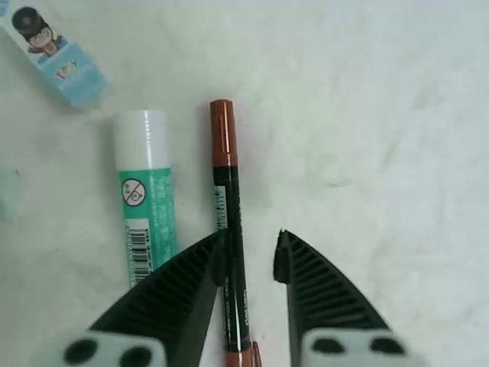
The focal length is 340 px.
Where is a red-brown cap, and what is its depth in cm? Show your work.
Location: (225, 152)
Opposite edges: (222, 99), (225, 165)
Size in the image = sqrt((225 - 222)**2 + (165 - 99)**2) = 66 px
Real size ~ 2.6 cm
Depth = focal length * real size / size in the image = 340 * 2.6 / 66 = 13.4 cm
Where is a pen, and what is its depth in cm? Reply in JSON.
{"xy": [241, 352], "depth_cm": 14.5}
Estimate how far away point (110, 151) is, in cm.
14.0
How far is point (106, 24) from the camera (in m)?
0.135
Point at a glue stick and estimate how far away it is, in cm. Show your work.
Location: (143, 164)
Opposite edges: (122, 199), (173, 195)
Size in the image = sqrt((173 - 122)**2 + (199 - 195)**2) = 51 px
Real size ~ 1.8 cm
Depth = focal length * real size / size in the image = 340 * 1.8 / 51 = 12.0 cm
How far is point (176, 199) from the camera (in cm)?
14.5
